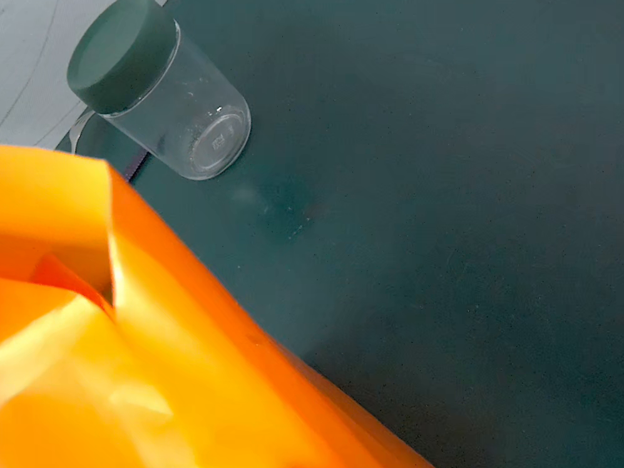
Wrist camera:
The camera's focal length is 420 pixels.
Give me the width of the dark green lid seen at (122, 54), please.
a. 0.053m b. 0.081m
b.
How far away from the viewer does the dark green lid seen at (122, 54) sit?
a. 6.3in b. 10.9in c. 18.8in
b.
